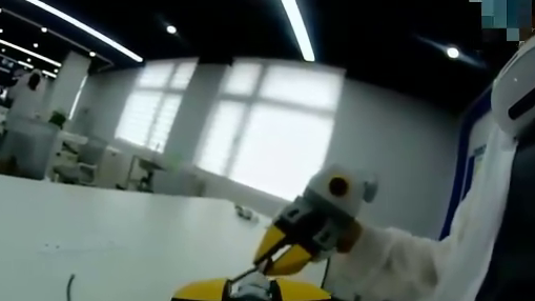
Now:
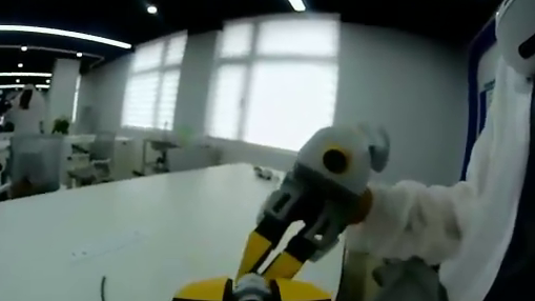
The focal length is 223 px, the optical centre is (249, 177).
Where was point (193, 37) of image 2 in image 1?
[203, 66]
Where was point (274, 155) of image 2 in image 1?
[257, 197]
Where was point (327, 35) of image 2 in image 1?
[329, 89]
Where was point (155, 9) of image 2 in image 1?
[174, 30]
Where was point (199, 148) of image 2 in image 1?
[184, 177]
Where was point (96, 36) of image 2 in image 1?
[112, 40]
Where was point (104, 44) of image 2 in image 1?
[118, 51]
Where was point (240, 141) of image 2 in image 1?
[225, 178]
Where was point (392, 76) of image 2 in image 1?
[385, 136]
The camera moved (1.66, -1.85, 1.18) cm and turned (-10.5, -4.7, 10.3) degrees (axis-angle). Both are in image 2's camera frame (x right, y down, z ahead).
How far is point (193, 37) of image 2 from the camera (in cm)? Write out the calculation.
Same point in image 1: (203, 66)
Lens distortion: too large to triangulate
Depth by eye: about 282.7 cm
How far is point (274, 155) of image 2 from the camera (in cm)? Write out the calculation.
Same point in image 1: (257, 197)
Lens distortion: small
Without the rotation = (257, 197) rotated by (10.5, 4.7, -10.3) degrees = (275, 153)
Parallax in y = 153 - 155 = -2 px, too small to triangulate
Depth by eye: about 257.7 cm
